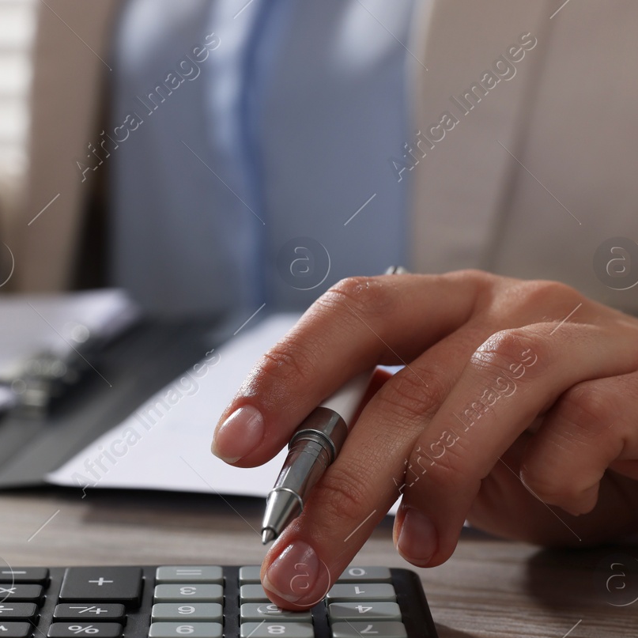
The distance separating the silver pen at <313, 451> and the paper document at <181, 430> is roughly 5 inches.
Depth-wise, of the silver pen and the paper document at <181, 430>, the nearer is the silver pen.
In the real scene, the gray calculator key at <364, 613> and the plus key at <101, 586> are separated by 2 inches, point to point.
